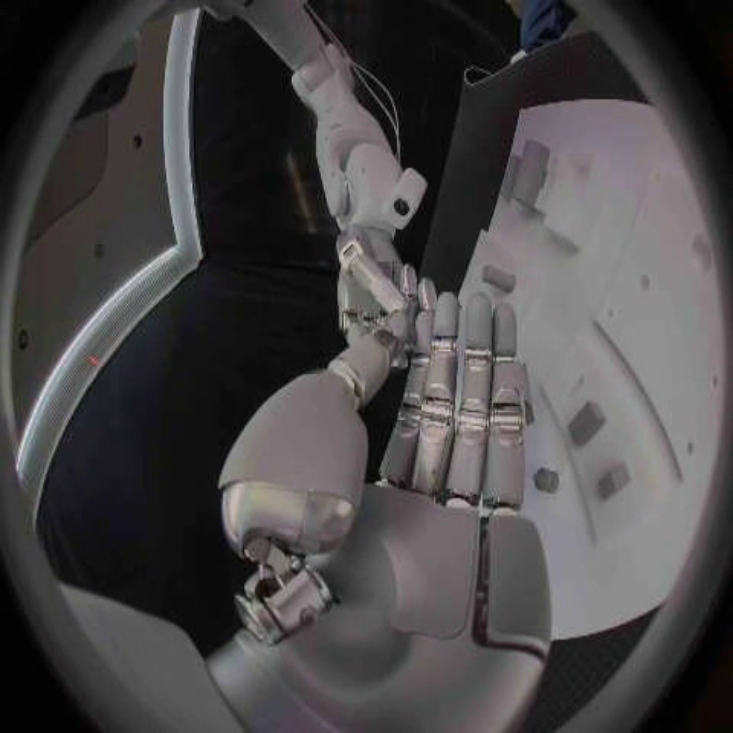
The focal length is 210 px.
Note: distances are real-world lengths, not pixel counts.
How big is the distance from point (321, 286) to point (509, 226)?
1405mm

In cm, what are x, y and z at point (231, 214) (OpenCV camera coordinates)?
(-102.8, -91.0, 118.1)

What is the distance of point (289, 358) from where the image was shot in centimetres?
103.5

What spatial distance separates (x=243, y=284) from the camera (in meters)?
1.296

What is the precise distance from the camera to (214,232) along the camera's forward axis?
125.5cm

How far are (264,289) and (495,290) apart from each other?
146.1 cm

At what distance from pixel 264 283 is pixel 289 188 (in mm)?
565

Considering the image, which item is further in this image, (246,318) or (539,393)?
(246,318)

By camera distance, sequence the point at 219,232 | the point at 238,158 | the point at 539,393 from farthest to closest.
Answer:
the point at 219,232
the point at 238,158
the point at 539,393

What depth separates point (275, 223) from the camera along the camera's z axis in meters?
1.263

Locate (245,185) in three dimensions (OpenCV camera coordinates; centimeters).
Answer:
(-85.1, -99.7, 105.8)

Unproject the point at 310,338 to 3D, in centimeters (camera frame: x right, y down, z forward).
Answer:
(-33.3, -12.9, 115.3)

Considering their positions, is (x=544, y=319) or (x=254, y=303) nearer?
(x=544, y=319)

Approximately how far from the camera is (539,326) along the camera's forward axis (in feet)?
0.509

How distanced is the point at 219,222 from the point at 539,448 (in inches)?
76.57

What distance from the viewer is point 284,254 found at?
1431 millimetres

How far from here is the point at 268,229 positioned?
1.290 m

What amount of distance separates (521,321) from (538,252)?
0.063 m

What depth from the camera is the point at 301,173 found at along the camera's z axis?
1043 millimetres

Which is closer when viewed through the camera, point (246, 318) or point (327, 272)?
point (246, 318)

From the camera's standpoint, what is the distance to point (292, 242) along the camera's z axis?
53.69 inches

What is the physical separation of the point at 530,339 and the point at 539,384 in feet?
0.127

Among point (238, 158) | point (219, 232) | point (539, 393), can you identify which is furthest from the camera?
point (219, 232)
